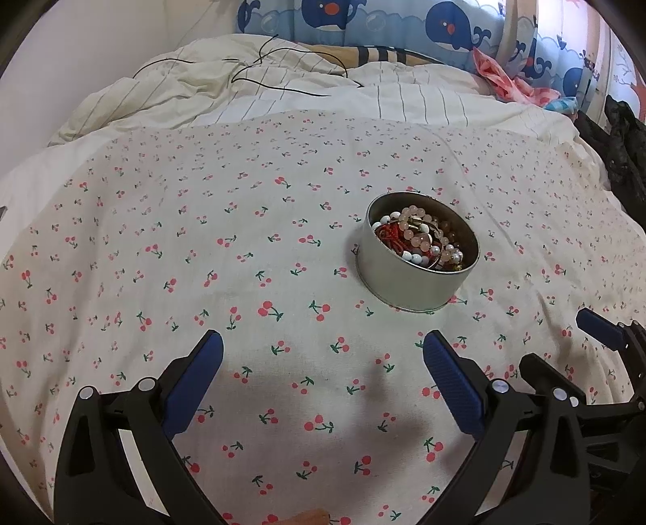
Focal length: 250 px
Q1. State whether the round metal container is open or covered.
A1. It is open, with no lid on top.

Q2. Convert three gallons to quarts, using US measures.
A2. Three US gallons is 12 quarts.

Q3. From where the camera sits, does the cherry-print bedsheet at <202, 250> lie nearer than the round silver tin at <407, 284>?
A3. no

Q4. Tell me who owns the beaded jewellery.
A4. Can't tell from the photo.

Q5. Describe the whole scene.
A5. A round metal tin holding beaded items sits on a white cloth with a small red cherry print. Behind it are a rumpled pale striped cover with thin black cords on it and a blue whale-patterned fabric. Two black gripper parts with dark blue pads reach in from the bottom and right.

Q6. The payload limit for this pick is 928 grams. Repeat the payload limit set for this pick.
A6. 928 grams.

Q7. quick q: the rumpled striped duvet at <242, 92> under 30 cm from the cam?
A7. no

